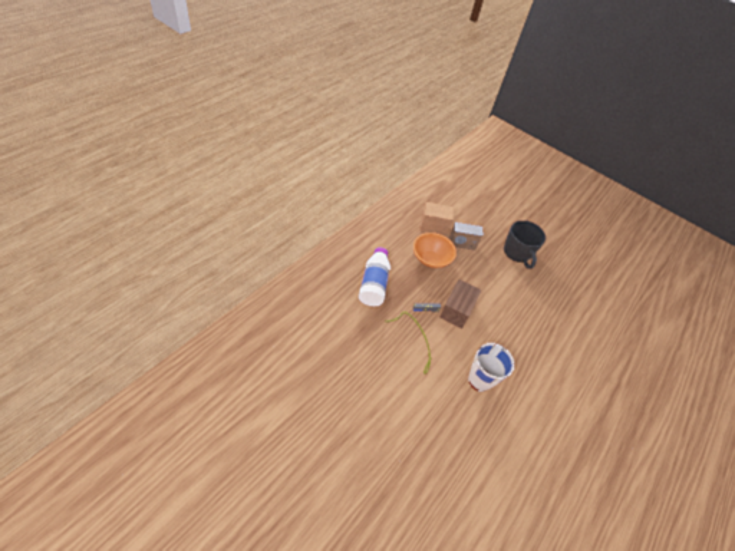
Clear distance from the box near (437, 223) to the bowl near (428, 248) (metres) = 0.034m
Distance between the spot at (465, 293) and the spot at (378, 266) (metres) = 0.187m
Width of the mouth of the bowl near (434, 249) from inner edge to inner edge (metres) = 0.089m
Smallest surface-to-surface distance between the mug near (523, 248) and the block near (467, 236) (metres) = 0.062m
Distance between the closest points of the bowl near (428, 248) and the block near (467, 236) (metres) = 0.016m
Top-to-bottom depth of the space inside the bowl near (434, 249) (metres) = 0.031m
